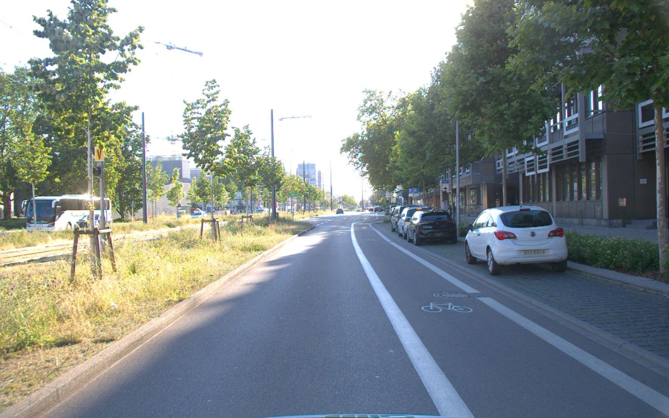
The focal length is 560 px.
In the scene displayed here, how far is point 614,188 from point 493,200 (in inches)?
1172

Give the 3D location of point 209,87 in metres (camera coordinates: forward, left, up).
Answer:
(22.04, 5.09, 4.40)

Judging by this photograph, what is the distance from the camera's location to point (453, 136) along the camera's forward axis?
96.5ft

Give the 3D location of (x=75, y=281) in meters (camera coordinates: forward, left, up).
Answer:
(10.81, 5.09, -1.39)

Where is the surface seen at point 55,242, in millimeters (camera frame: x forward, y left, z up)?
(28567, 14440, -1804)

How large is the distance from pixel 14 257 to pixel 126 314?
15942 millimetres

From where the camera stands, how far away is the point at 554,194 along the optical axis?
3491 cm

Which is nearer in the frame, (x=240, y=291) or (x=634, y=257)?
(x=240, y=291)

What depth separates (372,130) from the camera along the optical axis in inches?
2940

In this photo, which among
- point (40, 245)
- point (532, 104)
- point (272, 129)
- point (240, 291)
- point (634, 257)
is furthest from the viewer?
point (272, 129)

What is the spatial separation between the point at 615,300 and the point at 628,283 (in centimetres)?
164

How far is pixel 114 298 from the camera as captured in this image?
8.42 metres

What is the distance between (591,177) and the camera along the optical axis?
98.4ft

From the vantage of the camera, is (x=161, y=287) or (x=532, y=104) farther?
(x=532, y=104)

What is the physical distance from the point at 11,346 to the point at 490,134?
18.7 metres

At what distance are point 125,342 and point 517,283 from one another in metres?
8.02

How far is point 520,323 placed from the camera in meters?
7.80

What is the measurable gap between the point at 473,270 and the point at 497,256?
1505 mm

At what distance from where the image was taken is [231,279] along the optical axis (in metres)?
11.9

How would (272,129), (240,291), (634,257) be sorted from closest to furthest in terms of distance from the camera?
(240,291)
(634,257)
(272,129)

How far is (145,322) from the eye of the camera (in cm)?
729

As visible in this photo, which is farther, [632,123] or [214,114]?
[632,123]

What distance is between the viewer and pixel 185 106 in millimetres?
21461
